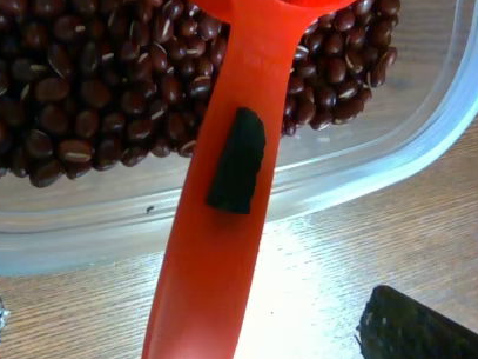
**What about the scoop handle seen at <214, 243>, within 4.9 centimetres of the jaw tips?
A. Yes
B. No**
A

